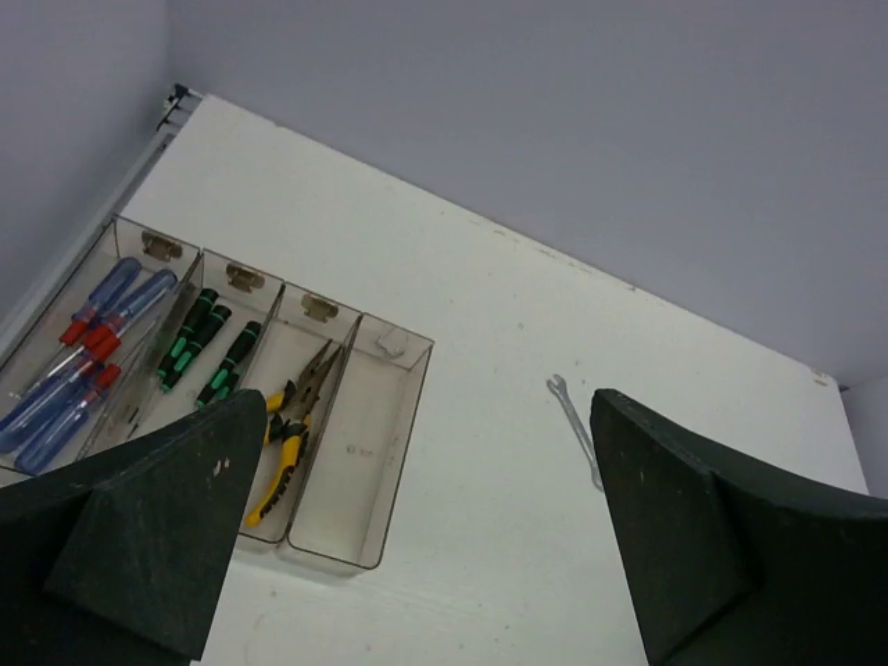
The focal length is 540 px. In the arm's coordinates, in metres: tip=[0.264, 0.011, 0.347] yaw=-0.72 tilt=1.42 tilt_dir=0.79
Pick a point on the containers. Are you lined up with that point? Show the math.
Containers: at (401, 443)
Spot straight below the gripper: (260, 567)
Gap right in the picture ~ 0.107 m
Gap up in the picture ~ 0.113 m
Picture right, in the arm's axes = (cos(yaw), sin(yaw)) = (cos(-0.72), sin(-0.72)) = (0.752, -0.659)
Picture up, in the arm's axes = (-sin(yaw), cos(yaw)) = (0.659, 0.752)
Move = gap right * picture right + gap up * picture up = 0.107 * (0.752, -0.659) + 0.113 * (0.659, 0.752) = (0.155, 0.014) m
New position = tip + move = (0.264, 0.011) + (0.155, 0.014) = (0.419, 0.025) m
Length of the move = sqrt(0.155**2 + 0.014**2) = 0.156 m
Lined up (within 0.02 m)? 0.156 >= 0.02, so no
